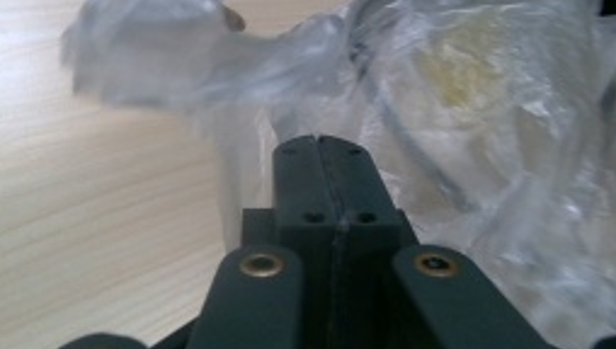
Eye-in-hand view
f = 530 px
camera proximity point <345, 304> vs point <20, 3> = point <345, 304>
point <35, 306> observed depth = 21.8 cm
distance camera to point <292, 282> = 7.0 cm
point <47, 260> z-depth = 23.5 cm
